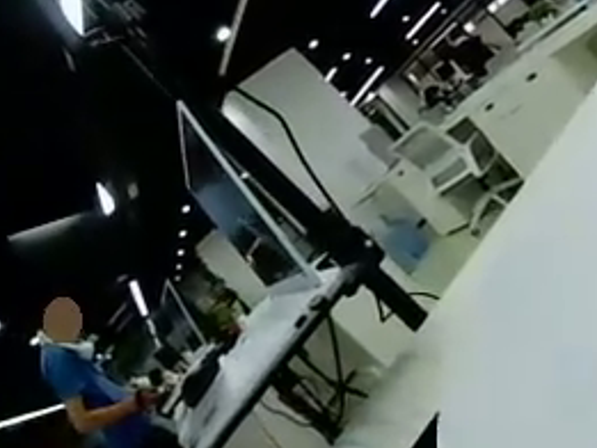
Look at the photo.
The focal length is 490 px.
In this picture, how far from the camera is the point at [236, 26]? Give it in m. Maybe 3.954 meters.
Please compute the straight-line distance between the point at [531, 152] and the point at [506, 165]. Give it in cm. ~49.3 centimeters
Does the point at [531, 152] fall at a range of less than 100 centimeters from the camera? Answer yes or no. no
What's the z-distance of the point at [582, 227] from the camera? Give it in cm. 41.6 centimeters from the camera.
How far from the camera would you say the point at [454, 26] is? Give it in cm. That's 505.7 centimeters.
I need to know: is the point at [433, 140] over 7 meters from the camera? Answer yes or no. no
